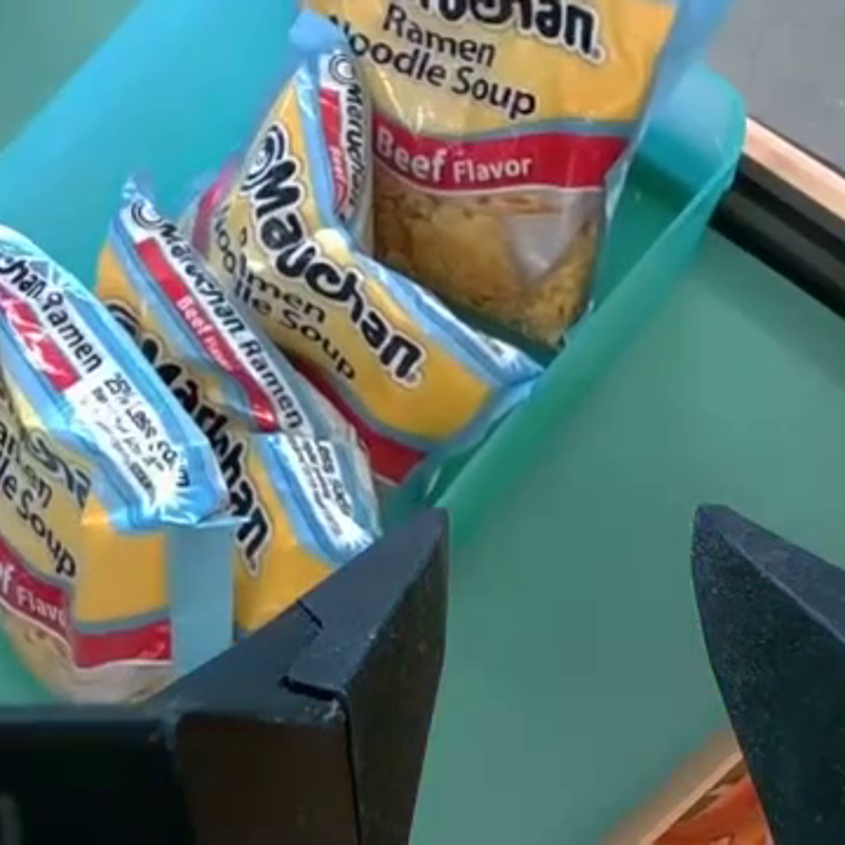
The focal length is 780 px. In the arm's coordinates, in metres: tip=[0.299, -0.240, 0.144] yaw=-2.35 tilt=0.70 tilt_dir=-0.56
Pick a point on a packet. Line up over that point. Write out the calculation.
Packet: at (80, 496)
Where the gripper would land: (633, 621)
Error right in the picture ≈ -0.116 m
Error up in the picture ≈ 0.022 m
Picture right, in the arm's axes = (cos(yaw), sin(yaw)) = (cos(-2.35), sin(-2.35)) = (-0.703, -0.711)
Picture up, in the arm's axes = (-sin(yaw), cos(yaw)) = (0.711, -0.703)
Move = error right * picture right + error up * picture up = -0.116 * (-0.703, -0.711) + 0.022 * (0.711, -0.703) = (0.097, 0.067) m
New position = tip + move = (0.299, -0.240) + (0.097, 0.067) = (0.396, -0.173) m
Length of the move = sqrt(0.097^2 + 0.067^2) = 0.118 m
Lined up before moving (within 0.02 m)? 0.118 >= 0.02, so no
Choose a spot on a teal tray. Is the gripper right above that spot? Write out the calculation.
Teal tray: at (153, 109)
Where the gripper would land: (633, 621)
Error right in the picture ≈ -0.147 m
Error up in the picture ≈ 0.163 m
Picture right, in the arm's axes = (cos(yaw), sin(yaw)) = (cos(-2.35), sin(-2.35)) = (-0.703, -0.711)
Picture up, in the arm's axes = (-sin(yaw), cos(yaw)) = (0.711, -0.703)
Move = error right * picture right + error up * picture up = -0.147 * (-0.703, -0.711) + 0.163 * (0.711, -0.703) = (0.219, -0.010) m
New position = tip + move = (0.299, -0.240) + (0.219, -0.010) = (0.518, -0.250) m
Length of the move = sqrt(0.219^2 + (-0.010)^2) = 0.219 m
Lined up (within 0.02 m)? 0.219 >= 0.02, so no
